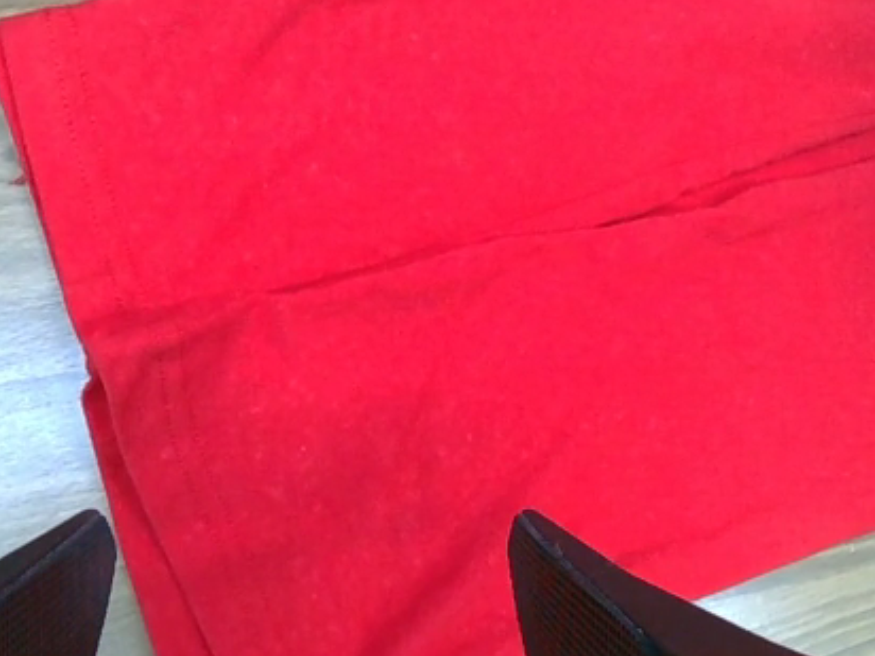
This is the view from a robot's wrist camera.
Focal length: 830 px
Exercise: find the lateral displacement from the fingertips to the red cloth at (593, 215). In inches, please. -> 3.4 in right.
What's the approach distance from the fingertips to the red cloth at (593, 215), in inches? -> 5.4 in.
